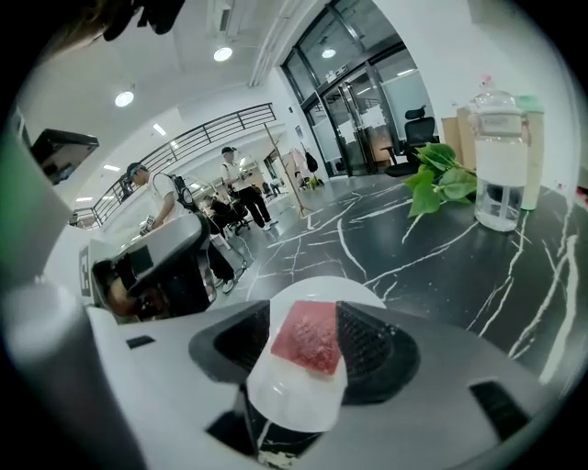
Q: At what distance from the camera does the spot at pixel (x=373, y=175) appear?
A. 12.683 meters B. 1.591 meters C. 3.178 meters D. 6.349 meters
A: C. 3.178 meters
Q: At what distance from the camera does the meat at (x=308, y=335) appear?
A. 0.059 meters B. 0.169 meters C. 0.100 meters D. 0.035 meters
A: C. 0.100 meters
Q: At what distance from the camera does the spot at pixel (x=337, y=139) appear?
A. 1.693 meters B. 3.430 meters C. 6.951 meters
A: B. 3.430 meters
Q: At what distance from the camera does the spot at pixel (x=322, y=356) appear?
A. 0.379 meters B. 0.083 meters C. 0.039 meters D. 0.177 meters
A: B. 0.083 meters
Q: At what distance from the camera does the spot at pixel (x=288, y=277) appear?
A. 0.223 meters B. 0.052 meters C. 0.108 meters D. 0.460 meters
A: A. 0.223 meters
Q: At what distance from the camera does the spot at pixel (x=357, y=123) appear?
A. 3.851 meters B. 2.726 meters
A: B. 2.726 meters
